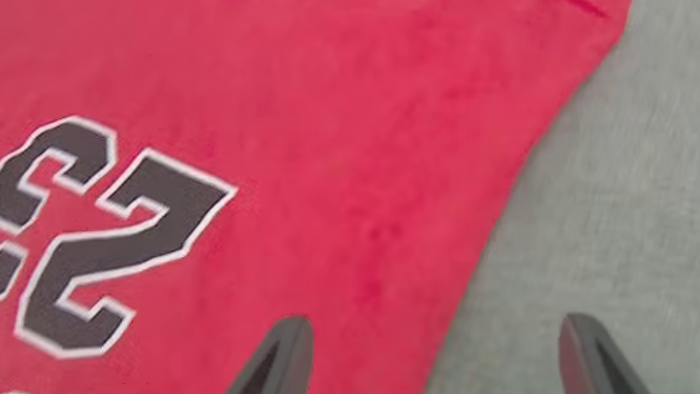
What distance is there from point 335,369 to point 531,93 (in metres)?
0.13

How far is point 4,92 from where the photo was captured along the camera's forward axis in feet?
0.94

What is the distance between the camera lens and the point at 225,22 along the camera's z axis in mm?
288

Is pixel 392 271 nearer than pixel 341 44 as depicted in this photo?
Yes

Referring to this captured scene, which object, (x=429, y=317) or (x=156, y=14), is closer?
(x=429, y=317)

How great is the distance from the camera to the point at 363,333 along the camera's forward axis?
204mm

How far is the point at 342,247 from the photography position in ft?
0.73

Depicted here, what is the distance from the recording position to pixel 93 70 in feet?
0.93

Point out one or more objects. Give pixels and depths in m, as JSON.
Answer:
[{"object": "red jersey", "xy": [185, 66], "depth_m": 0.277}]

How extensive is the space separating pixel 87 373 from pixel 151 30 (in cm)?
15.6

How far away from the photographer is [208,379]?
0.666ft

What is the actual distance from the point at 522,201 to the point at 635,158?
48 millimetres

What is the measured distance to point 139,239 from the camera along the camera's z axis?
0.23m

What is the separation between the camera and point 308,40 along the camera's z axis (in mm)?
274

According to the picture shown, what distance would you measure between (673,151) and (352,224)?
0.12 meters

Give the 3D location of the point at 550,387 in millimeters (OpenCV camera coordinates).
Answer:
(63, 61, 187)

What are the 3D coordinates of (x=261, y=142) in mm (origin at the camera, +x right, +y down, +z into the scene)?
(-35, -21, 251)
